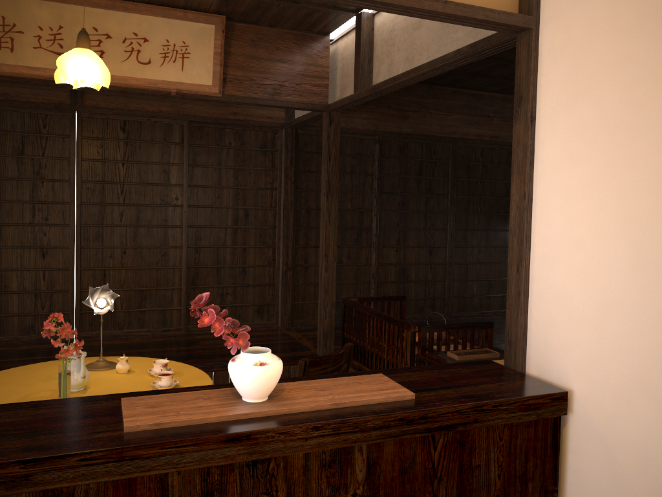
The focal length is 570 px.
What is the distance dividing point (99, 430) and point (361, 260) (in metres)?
4.54

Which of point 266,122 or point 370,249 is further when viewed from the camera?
point 370,249

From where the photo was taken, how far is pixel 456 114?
643 cm

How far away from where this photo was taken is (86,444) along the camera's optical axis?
5.32 feet

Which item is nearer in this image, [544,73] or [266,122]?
[544,73]

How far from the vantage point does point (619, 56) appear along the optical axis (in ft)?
6.77

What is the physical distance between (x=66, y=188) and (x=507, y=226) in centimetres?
477

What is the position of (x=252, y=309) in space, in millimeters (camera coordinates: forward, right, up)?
(5716, -783, -768)

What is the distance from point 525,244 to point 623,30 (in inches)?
35.6

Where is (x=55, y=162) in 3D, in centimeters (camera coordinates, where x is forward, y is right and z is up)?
(495, -238, 60)

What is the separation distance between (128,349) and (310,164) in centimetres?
248

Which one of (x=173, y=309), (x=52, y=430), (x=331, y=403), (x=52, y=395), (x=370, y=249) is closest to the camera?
(x=52, y=430)

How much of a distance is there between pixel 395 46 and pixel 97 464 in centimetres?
306

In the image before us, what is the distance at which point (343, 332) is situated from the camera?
458cm

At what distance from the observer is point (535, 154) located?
8.06 ft

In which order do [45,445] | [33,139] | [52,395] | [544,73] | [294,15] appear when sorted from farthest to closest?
[33,139] > [294,15] > [52,395] > [544,73] > [45,445]

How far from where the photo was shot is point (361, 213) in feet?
20.1

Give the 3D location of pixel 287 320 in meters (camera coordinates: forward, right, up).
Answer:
(5.78, -0.44, -0.89)

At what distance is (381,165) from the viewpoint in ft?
20.1

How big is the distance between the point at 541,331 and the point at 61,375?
7.19 feet

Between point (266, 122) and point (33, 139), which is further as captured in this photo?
point (266, 122)

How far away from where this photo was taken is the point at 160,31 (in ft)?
13.2

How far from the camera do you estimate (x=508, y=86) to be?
20.7 ft
